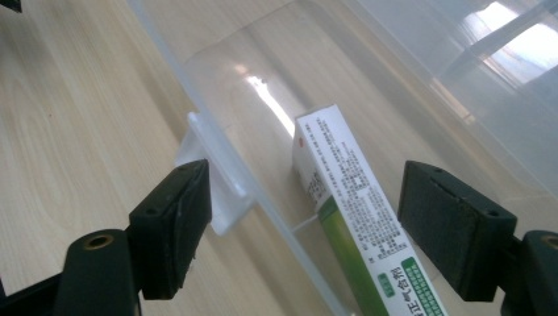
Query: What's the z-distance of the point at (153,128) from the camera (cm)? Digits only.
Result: 27.8
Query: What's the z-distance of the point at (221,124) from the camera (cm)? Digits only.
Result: 27.8
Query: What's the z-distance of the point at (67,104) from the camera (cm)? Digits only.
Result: 28.8
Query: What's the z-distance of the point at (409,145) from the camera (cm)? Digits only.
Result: 26.9
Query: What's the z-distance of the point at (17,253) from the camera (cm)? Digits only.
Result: 24.2
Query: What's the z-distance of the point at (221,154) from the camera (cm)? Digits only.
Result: 16.2
